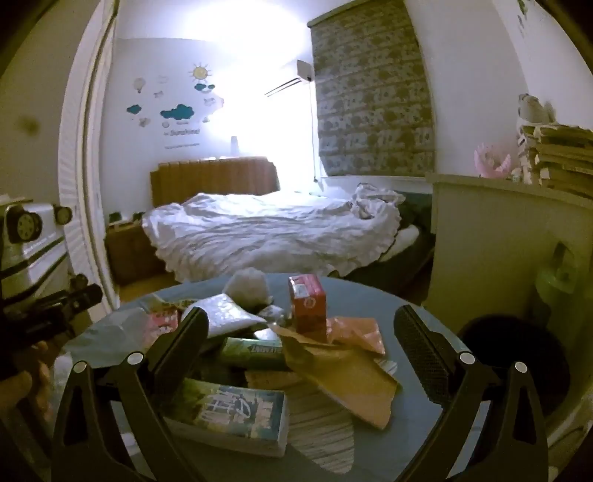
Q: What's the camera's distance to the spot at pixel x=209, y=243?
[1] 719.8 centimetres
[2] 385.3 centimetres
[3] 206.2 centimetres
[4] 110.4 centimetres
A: 4
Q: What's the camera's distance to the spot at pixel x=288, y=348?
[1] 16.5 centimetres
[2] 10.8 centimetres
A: 1
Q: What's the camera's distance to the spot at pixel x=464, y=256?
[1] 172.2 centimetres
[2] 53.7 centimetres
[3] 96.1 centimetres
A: 2
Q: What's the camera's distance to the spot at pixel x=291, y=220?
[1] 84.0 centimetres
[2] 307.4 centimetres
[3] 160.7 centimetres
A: 3
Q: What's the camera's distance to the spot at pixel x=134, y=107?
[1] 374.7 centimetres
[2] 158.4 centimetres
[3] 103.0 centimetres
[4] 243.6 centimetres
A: 2
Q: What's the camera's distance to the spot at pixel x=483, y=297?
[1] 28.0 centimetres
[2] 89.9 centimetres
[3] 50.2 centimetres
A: 3
